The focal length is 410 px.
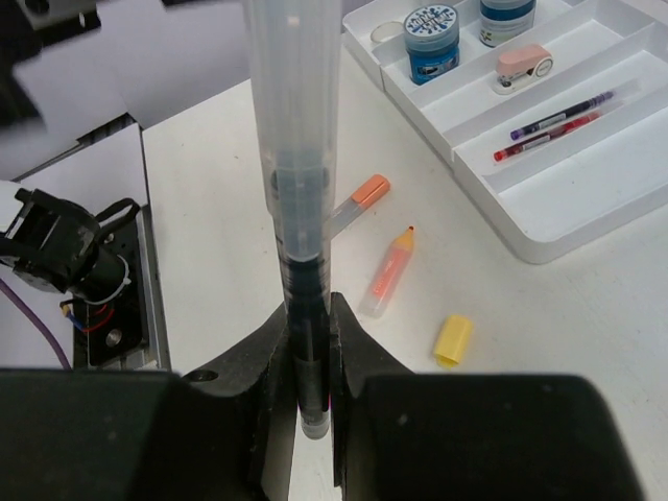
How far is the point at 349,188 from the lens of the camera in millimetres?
480

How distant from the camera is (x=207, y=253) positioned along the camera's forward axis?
19.32 inches

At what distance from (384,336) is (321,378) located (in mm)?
290

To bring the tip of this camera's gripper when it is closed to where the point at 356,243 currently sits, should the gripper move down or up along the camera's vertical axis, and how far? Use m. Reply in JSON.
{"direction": "up", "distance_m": 0.030}

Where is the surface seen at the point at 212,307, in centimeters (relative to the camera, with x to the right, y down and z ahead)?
(-13.5, 5.6, 45.1)

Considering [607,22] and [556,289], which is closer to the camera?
[556,289]

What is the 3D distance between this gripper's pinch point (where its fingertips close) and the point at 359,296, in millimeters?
264

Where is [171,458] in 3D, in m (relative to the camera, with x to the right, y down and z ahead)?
(-0.015, 0.019, 0.037)

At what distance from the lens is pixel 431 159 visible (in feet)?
1.54

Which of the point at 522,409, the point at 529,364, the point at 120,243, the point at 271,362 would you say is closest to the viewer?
the point at 522,409

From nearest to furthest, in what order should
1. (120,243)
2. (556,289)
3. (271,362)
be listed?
(271,362)
(556,289)
(120,243)

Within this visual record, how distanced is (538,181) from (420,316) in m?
0.19

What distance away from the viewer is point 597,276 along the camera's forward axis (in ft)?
1.18

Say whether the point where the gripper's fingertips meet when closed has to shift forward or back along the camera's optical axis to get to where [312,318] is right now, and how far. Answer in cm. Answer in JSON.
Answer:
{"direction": "back", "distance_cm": 6.0}

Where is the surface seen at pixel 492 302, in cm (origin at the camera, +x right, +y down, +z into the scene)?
(14.4, 4.2, 37.3)

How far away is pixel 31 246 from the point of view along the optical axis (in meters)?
0.38

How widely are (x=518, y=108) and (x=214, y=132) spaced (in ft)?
1.34

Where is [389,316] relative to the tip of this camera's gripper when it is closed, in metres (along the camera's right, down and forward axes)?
(0.059, 0.041, 0.243)

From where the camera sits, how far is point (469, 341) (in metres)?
0.36

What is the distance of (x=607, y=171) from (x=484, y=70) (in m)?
0.19

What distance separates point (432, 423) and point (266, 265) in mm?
435

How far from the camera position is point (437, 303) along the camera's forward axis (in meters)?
0.39

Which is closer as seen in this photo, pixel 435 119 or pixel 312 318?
pixel 312 318

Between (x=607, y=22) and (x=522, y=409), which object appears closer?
(x=522, y=409)

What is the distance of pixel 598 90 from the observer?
1.473 ft

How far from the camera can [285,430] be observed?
0.313ft

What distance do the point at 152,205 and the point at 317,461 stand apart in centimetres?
40.0
